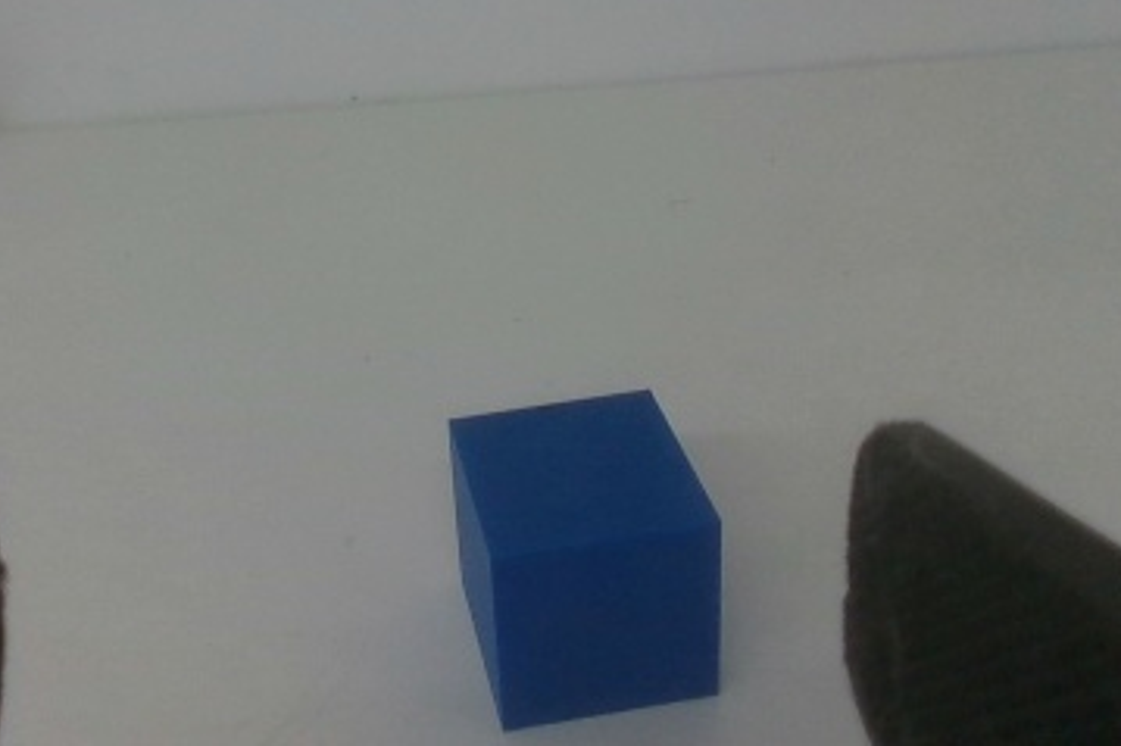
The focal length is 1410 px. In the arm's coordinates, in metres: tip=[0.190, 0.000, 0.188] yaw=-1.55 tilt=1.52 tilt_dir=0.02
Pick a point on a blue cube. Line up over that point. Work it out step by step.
Blue cube: at (585, 510)
Where the gripper would land: below the image
Error right in the image ≈ 0.028 m
Error up in the image ≈ 0.146 m
Image right, in the arm's axes = (cos(yaw), sin(yaw)) = (cos(-1.55), sin(-1.55)) = (0.021, -1.000)
Image up, in the arm's axes = (-sin(yaw), cos(yaw)) = (1.000, 0.021)
Move = error right × image right + error up × image up = 0.028 × (0.021, -1.000) + 0.146 × (1.000, 0.021) = (0.147, -0.025) m
Goal = tip + move = (0.190, 0.000) + (0.147, -0.025) = (0.337, -0.025) m
Distance to move = √(0.147² + (-0.025)²) = 0.149 m
Lined up before moving (within 0.02 m)? 0.149 ≥ 0.02, so no
